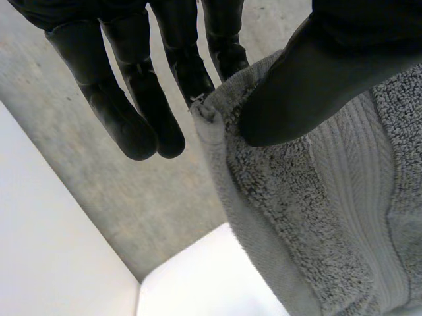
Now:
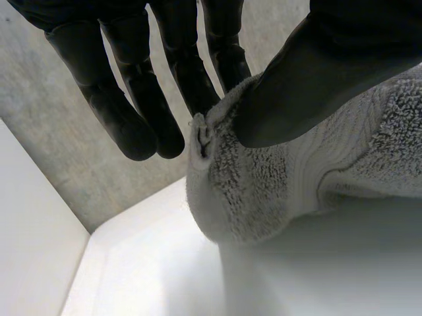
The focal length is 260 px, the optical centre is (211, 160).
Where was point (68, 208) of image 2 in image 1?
[120, 259]
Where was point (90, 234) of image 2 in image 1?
[139, 283]
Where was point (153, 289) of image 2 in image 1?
out of view
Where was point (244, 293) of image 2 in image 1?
out of view
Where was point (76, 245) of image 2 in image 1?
[130, 297]
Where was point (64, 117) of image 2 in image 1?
[114, 176]
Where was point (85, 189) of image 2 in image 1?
[133, 241]
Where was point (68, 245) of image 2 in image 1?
[124, 299]
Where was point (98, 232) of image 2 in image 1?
[147, 279]
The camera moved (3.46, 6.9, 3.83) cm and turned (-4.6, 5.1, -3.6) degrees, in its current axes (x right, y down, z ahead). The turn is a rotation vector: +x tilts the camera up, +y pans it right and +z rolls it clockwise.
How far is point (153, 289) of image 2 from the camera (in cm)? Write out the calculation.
In image 1: out of view, so can't triangulate
Depth: about 33.4 cm
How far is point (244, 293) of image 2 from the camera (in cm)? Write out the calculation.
In image 1: out of view, so can't triangulate
Depth: about 25.8 cm
